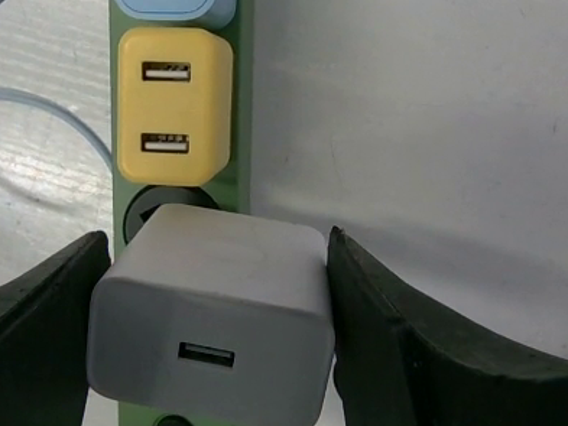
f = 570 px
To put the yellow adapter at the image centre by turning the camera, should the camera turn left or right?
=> left
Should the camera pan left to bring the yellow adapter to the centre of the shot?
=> yes
